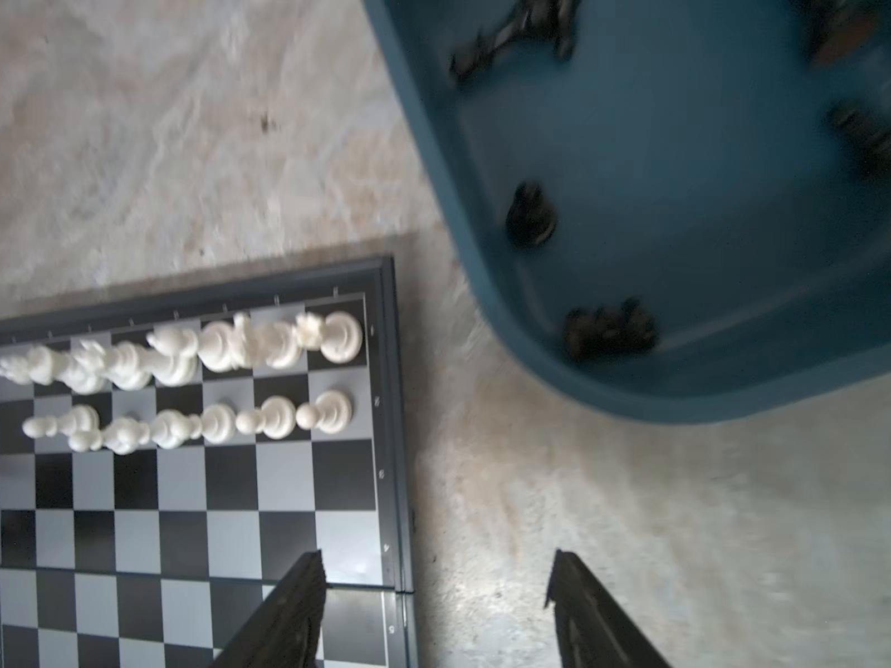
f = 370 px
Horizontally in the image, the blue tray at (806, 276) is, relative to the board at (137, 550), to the right.
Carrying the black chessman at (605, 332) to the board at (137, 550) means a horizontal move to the left in the frame.
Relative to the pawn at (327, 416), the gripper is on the right.
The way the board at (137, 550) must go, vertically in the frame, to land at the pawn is up.
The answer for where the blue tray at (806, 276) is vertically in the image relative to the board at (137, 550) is up.
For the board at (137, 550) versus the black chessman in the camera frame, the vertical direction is down.
